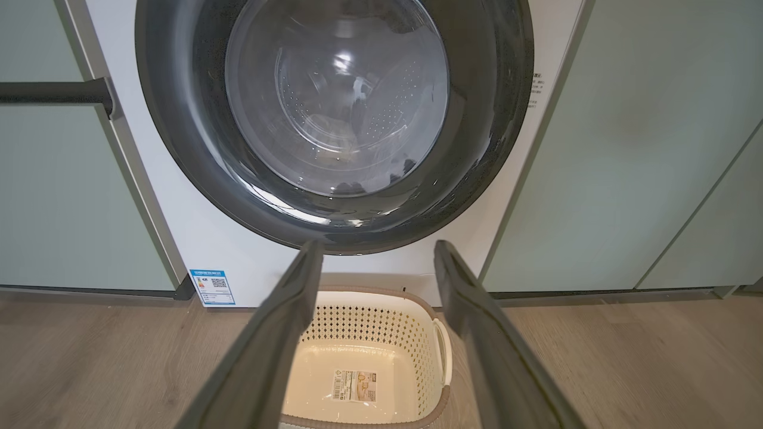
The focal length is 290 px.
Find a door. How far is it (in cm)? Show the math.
Position in the image: (489, 119)
Opposite edges: (156, 127), (520, 127)
Size in pixels = 520 - 156 = 364 px
Actual size ≈ 47.1 cm
Depth = focal length * actual size / size in pixels = 290 * 47.1 / 364 = 37.5 cm
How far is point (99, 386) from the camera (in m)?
0.53
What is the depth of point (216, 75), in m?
0.37
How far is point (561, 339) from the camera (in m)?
0.68
